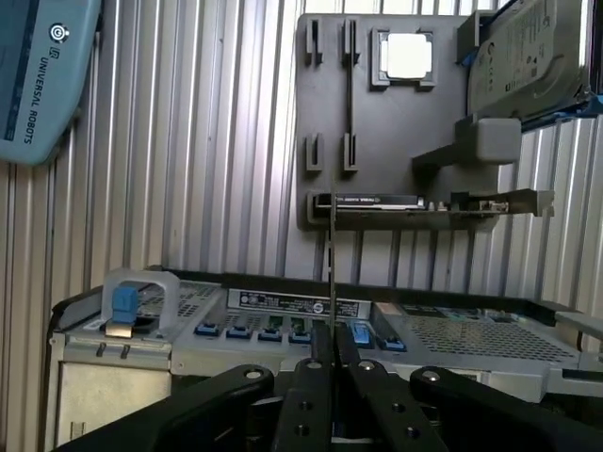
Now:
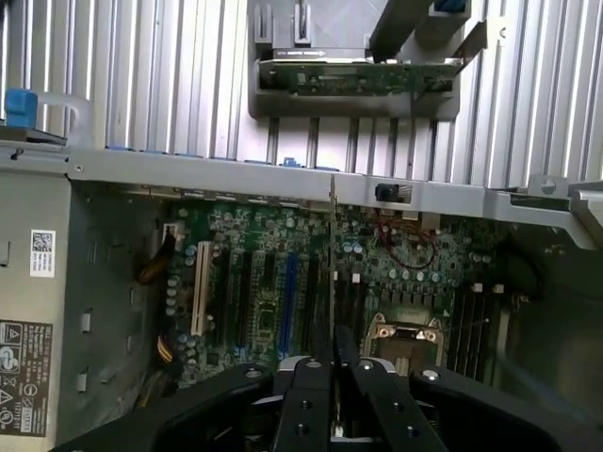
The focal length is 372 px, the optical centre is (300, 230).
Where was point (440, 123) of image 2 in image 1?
[477, 233]
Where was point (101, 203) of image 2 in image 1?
hidden
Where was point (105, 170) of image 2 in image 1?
[203, 366]
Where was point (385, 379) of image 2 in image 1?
on the gripper
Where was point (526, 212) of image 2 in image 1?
[574, 383]
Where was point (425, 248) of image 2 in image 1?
hidden
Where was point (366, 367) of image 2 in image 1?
on the gripper
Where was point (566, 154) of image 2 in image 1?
[597, 260]
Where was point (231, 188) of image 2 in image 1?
hidden
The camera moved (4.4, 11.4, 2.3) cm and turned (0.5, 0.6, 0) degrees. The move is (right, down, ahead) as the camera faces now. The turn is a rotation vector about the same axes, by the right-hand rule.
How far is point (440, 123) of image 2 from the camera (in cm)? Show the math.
Match in image 1: (477, 233)
Lens distortion: small
With the camera's turn undone = (477, 233) rotated by (-0.5, -0.6, 0) degrees = (472, 236)
Parallax in y = 236 − 123 = 113 px
Pixels from centre = 236 − 230 = 6 px
Depth = (focal length × move down − pixels from centre × move ahead) ÷ parallax = (372 × 11.4 − 6 × 2.3) ÷ 113 = (4240.8 − 13.8) ÷ 113 = 4227 ÷ 113 = 37.4 cm
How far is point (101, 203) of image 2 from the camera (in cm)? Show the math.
Match in image 1: hidden, so can't triangulate
Estimated depth ≈ 23.3 cm
